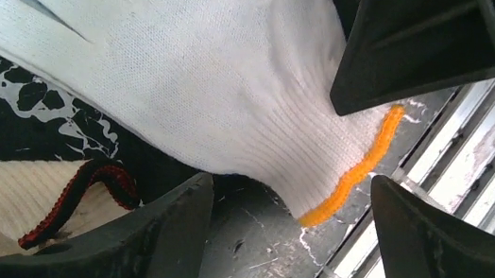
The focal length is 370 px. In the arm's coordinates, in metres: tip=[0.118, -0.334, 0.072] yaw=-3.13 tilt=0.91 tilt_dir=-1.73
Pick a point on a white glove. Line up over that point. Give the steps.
White glove: pixel (209, 50)
Going straight down, the gripper lands at: (274, 174)
Error right in the image ≈ -0.033 m
Error up in the image ≈ 0.063 m
Image right, in the arm's axes = (cos(yaw), sin(yaw)) = (cos(-3.13), sin(-3.13)) = (-1.000, -0.012)
Image up, in the arm's axes = (-sin(yaw), cos(yaw)) = (0.012, -1.000)
Move = error right × image right + error up × image up = -0.033 × (-1.000, -0.012) + 0.063 × (0.012, -1.000) = (0.034, -0.063) m
New position = tip + move = (0.118, -0.334) + (0.034, -0.063) = (0.152, -0.397) m
Distance to move = √(0.034² + (-0.063)²) = 0.072 m
Lined up already (within 0.02 m)? 0.072 ≥ 0.02, so no
